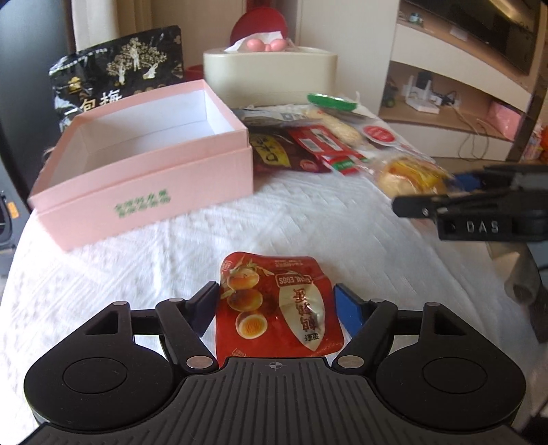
* **the red quail-egg packet seen at (277, 304) camera depth:** 12.8 centimeters
* **the white tablecloth seen at (308, 219) depth estimate:** 22.0 centimeters
* **front-most of the point at (341, 38), the point at (415, 145):** The point at (341, 38)
* **the point at (118, 340) distance from lens:** 6.2 centimeters
* **viewer distance to the point at (444, 158):** 139.5 centimeters
* **depth at the point at (364, 211):** 23.1 centimeters
